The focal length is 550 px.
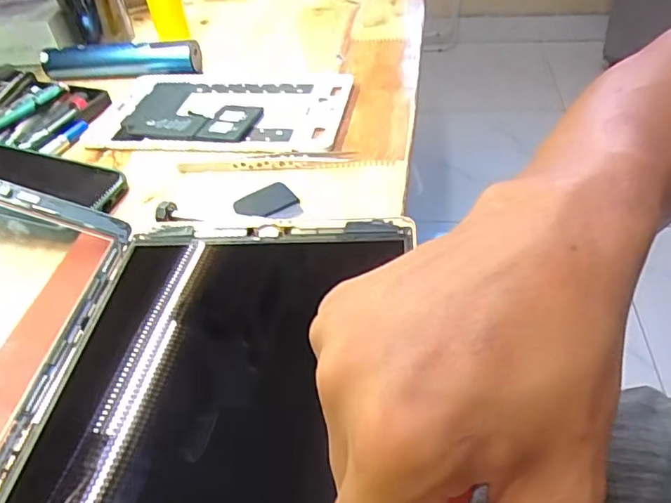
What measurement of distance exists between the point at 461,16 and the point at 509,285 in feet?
6.04

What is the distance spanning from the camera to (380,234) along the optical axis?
31.7 cm

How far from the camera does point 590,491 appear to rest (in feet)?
0.46

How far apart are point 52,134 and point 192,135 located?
11.4 centimetres

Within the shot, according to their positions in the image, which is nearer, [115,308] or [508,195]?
[508,195]

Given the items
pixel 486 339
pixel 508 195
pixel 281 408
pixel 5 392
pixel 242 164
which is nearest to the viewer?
pixel 486 339

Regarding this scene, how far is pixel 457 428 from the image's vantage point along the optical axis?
5.08 inches

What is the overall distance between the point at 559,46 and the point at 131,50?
1.72 meters

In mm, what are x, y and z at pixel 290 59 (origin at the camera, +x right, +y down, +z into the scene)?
(-55, -236, 679)

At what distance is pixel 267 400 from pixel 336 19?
0.58 m

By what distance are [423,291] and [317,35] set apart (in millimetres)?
553

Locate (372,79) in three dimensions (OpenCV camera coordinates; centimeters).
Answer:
(3.3, -15.3, 49.2)

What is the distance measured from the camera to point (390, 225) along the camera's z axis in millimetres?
320

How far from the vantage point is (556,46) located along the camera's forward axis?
6.060 ft

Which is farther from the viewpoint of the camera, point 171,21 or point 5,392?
point 171,21

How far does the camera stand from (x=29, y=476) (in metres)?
0.47

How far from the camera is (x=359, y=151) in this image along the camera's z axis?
0.40m

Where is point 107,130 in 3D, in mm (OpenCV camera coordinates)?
(-183, -97, 445)

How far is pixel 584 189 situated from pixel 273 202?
225 millimetres

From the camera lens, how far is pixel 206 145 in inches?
16.42

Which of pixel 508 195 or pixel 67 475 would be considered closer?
pixel 508 195

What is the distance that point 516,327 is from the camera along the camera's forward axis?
0.469 feet

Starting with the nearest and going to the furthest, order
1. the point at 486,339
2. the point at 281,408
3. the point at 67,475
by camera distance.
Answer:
the point at 486,339
the point at 67,475
the point at 281,408
